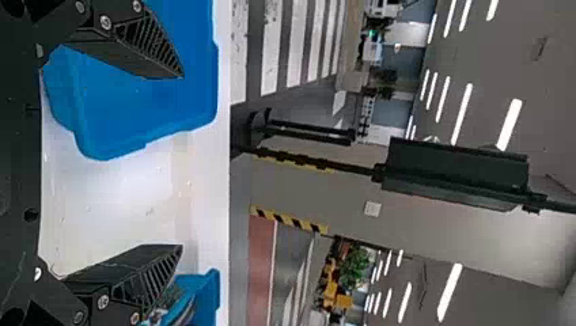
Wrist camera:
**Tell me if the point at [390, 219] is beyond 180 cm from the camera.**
Yes

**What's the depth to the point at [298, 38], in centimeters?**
Approximately 343.1 cm

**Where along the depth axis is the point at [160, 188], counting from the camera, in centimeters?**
Approximately 49.8 cm

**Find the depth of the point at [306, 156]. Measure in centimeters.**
Approximately 181.9 cm

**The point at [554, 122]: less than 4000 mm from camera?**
Yes

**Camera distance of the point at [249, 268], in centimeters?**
Approximately 333.0 cm

